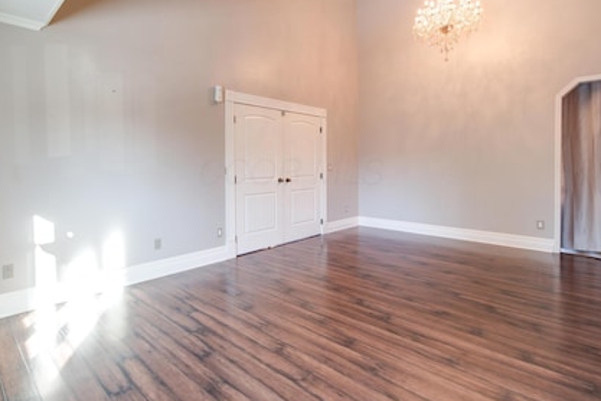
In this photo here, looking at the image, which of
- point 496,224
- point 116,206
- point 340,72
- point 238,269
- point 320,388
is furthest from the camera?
point 340,72

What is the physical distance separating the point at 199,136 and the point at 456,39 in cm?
374

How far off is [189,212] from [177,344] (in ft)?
6.16

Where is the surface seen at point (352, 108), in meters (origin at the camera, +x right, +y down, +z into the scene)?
(0.99, -1.81, 6.44)

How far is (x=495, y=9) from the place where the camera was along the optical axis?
15.8 feet

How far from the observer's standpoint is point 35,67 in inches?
110

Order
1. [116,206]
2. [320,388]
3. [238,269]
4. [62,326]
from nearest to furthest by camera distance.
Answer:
1. [320,388]
2. [62,326]
3. [116,206]
4. [238,269]

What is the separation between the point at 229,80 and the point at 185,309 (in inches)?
111

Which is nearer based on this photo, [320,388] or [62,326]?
[320,388]

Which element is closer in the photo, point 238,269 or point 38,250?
point 38,250

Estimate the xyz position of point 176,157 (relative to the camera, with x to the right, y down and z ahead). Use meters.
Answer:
(-1.45, -0.51, 3.84)

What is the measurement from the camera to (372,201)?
6563 mm

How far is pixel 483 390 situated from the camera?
6.51ft

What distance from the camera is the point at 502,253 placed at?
4.76 meters

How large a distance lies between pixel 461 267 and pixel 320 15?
4.54 m

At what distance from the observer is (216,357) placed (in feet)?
7.52

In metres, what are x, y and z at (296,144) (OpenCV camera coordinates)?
(-0.09, -0.92, 5.38)

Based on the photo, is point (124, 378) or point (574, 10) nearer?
point (124, 378)

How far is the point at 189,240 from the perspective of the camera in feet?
13.4

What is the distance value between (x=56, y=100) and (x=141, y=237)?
157 cm

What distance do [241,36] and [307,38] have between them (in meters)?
1.48

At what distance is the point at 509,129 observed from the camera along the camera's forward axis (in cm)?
494

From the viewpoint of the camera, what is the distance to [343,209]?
21.1 ft
